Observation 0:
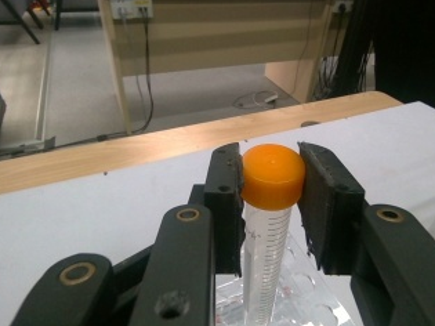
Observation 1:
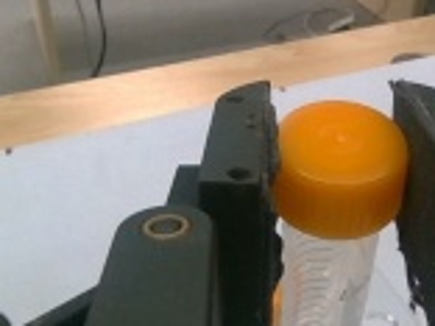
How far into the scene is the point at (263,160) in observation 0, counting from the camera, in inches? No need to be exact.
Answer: about 3 inches
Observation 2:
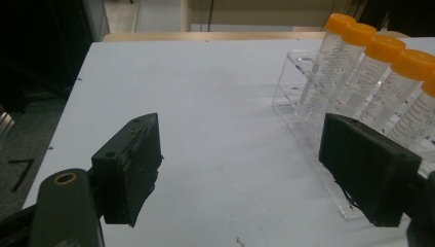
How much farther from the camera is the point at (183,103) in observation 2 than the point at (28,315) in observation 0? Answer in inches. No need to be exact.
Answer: 9 inches
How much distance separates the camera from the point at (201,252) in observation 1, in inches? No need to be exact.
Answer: about 3 inches
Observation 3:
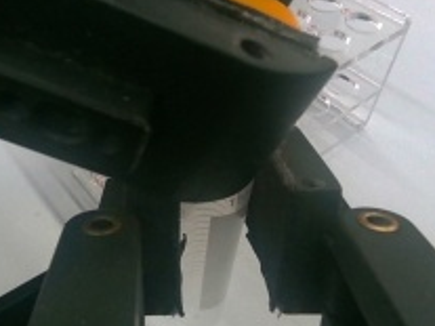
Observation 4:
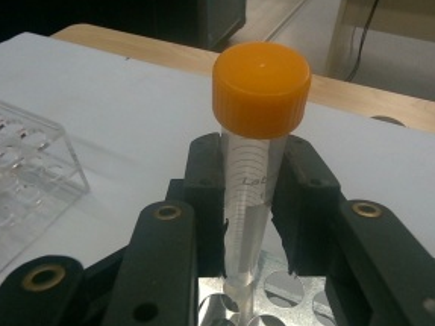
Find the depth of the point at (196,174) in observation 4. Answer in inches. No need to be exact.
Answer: about 3 inches
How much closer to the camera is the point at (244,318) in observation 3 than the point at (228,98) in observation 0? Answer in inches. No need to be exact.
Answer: 73 inches
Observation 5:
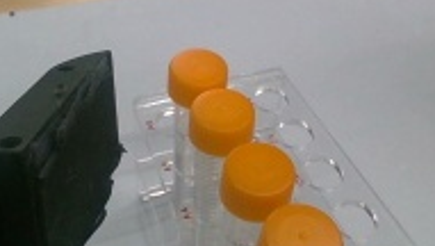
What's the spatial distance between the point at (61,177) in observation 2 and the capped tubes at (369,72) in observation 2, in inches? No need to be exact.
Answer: about 7 inches
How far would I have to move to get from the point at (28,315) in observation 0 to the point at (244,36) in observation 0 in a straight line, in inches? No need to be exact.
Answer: about 66 inches
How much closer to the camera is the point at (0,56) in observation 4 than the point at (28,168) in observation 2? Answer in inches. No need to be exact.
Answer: 20 inches
